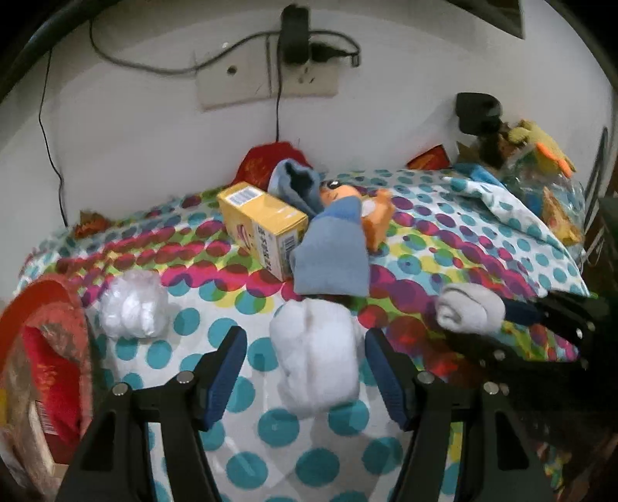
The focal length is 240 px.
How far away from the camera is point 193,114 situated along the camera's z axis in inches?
8.65

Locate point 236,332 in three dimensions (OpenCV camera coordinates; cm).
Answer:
(-3.2, 3.1, 10.6)

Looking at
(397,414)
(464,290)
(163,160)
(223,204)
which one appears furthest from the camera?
(163,160)

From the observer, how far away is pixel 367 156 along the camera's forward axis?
32.0 cm

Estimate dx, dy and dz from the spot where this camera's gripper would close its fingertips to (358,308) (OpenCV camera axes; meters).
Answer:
(0.040, -0.003, 0.039)

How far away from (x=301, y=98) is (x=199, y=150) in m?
0.143

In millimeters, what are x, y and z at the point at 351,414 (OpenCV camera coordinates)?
(28, 87, 118)

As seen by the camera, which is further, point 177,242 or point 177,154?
point 177,154

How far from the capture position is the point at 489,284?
0.177 metres

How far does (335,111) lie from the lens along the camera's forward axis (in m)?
0.260

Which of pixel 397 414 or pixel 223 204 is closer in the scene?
pixel 397 414

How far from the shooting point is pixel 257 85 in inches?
8.34

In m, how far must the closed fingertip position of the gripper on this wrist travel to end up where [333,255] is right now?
0.050

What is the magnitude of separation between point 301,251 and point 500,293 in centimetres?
19.4

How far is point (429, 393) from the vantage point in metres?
0.063

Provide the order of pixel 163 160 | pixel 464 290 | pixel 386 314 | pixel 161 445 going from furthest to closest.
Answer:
pixel 163 160, pixel 386 314, pixel 464 290, pixel 161 445

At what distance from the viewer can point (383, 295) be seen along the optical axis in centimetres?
17.7

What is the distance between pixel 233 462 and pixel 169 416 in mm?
81

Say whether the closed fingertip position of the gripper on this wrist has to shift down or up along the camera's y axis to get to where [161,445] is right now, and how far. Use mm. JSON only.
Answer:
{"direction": "down", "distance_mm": 79}

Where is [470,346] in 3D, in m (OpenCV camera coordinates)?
(0.106, 0.052, 0.119)

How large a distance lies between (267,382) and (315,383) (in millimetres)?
49

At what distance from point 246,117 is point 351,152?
155mm

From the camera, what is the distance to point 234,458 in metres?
0.099

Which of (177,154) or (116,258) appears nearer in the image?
(116,258)

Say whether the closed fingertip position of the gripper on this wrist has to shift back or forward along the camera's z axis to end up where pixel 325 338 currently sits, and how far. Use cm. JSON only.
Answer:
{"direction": "back", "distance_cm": 2.4}

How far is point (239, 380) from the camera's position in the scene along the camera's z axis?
0.134 meters

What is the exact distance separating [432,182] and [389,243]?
184 millimetres
